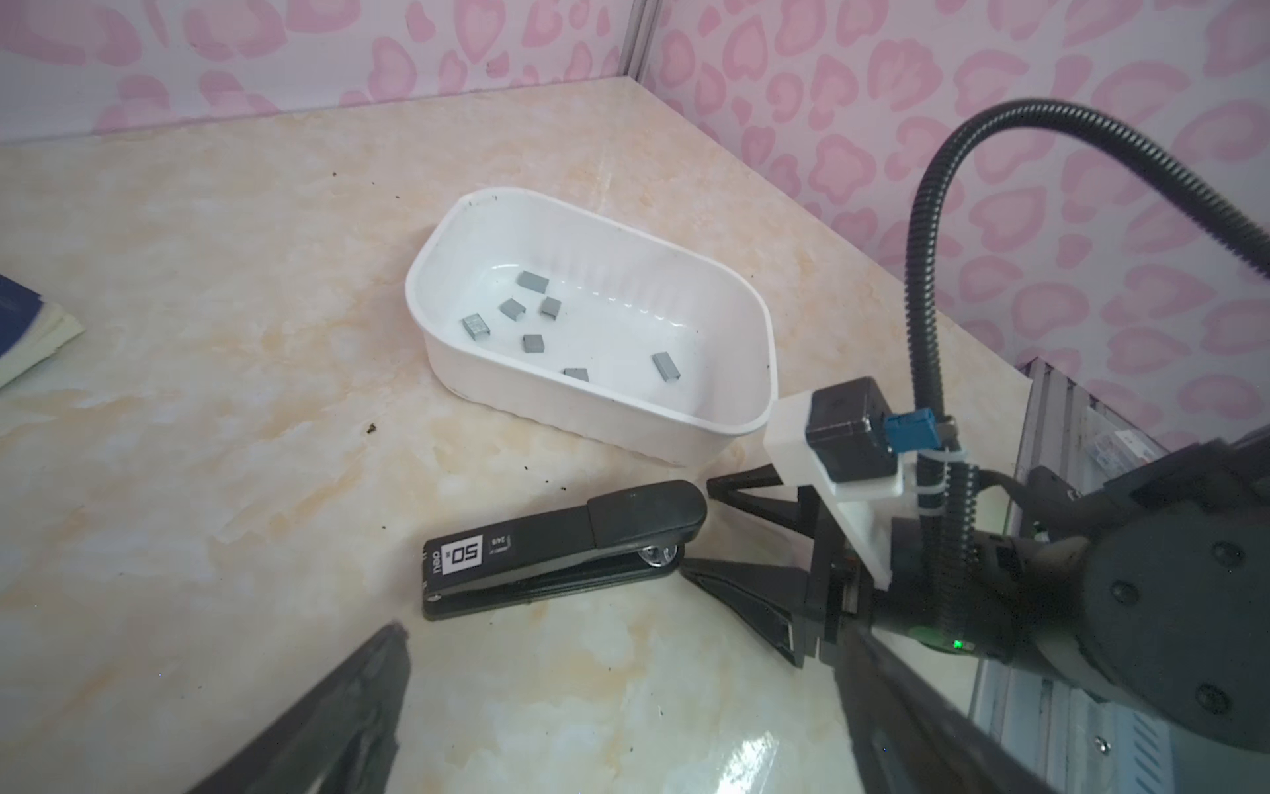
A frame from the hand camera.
(1) If a gripper can open just wide enough to grasp the white tray located at 650,299, can it open wide enough to grasp the black stapler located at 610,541?
Solution: yes
(2) Suppose the right arm holds the white tray located at 650,299 and the left arm holds the black stapler, each across its width. Which arm has its fingers closer together, left arm or right arm?
Solution: left arm
